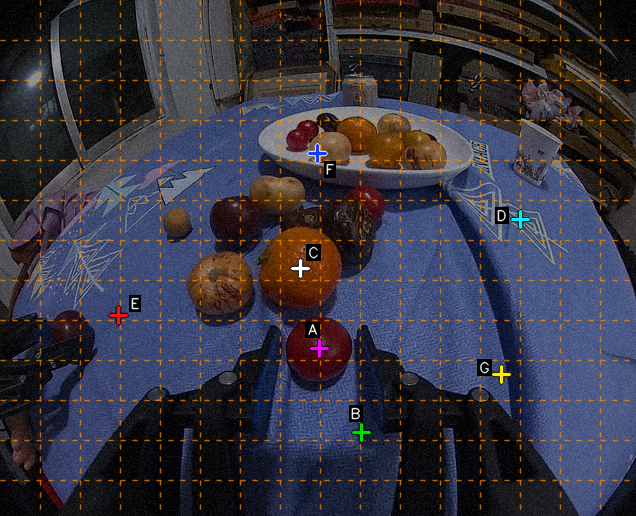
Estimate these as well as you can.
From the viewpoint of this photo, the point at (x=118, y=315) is 14.6 cm away.
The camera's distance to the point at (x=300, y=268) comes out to 11.9 cm.
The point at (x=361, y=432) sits 9.5 cm from the camera.
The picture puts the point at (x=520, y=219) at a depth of 17.7 cm.
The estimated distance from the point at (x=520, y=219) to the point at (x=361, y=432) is 23.3 cm.
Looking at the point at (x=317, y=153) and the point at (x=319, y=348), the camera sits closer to the point at (x=319, y=348).
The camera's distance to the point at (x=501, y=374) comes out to 10.1 cm.
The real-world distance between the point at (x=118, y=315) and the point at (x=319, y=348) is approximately 16.9 cm.
